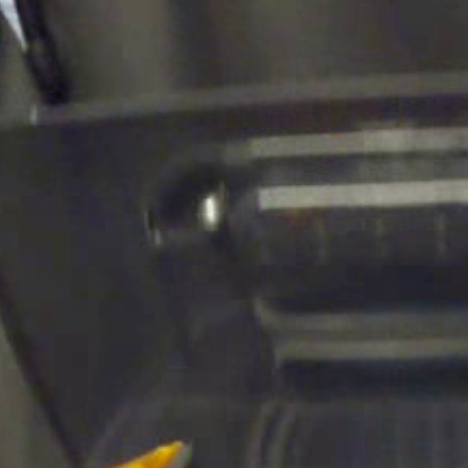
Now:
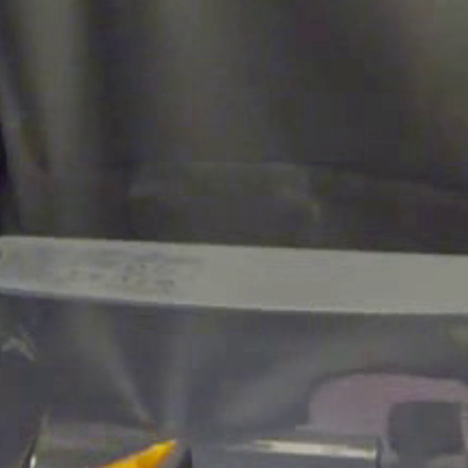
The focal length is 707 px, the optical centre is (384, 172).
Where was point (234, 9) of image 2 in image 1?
[366, 74]
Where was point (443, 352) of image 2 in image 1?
out of view
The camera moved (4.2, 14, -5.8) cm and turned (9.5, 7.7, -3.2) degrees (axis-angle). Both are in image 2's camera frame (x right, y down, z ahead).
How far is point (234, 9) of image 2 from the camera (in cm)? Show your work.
Match in image 1: (366, 74)
Lens distortion: too large to triangulate
Depth by eye ≈ 51.1 cm
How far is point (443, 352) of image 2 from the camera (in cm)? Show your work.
Match in image 1: out of view, so can't triangulate
Depth by eye ≈ 30.5 cm
